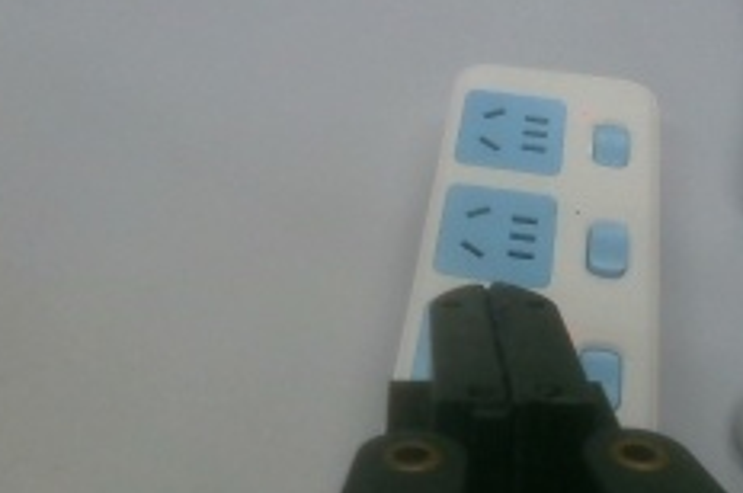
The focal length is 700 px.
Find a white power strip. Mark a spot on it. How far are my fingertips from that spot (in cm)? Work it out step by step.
Where the fingertips would meet: at (479, 334), depth ≈ 11.2 cm
White power strip: at (542, 219), depth ≈ 21.0 cm
Ahead = object depth − fingertip depth = 21.0 − 11.2 = 9.8 cm
Right of the fingertips ≈ 2.7 cm
Down from the fingertips ≈ -2.9 cm
Distance = √(ahead² + right² + down²) = √(9.8² + 2.7² + (-2.9)²) = 10.6 cm
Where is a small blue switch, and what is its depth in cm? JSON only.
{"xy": [613, 145], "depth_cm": 22.6}
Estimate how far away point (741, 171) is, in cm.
25.8
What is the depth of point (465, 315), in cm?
12.0
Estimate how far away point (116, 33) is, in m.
0.293
